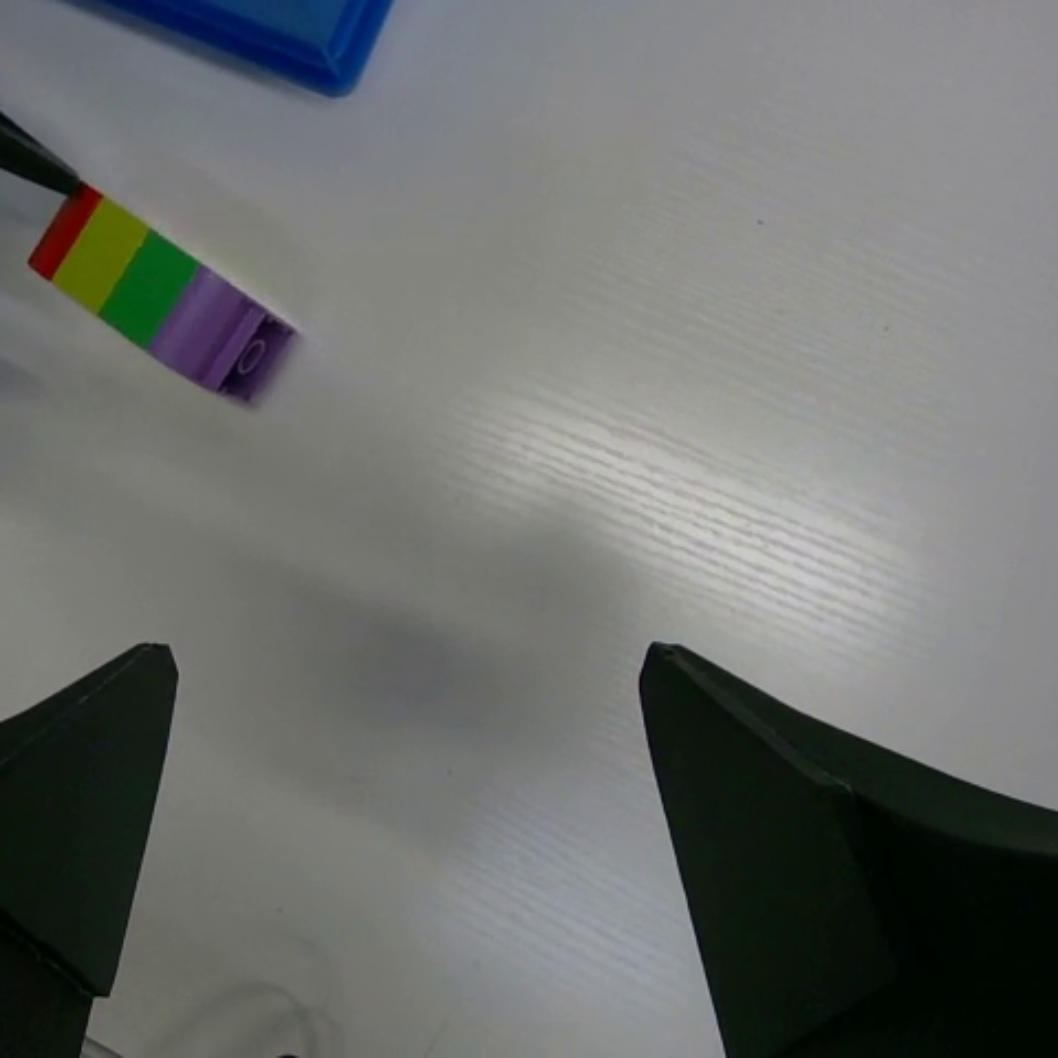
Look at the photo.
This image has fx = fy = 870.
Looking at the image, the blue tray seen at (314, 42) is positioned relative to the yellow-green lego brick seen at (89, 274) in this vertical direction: up.
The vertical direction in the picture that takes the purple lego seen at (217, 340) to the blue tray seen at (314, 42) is up.
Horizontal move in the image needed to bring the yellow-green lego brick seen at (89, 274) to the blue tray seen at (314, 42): right.
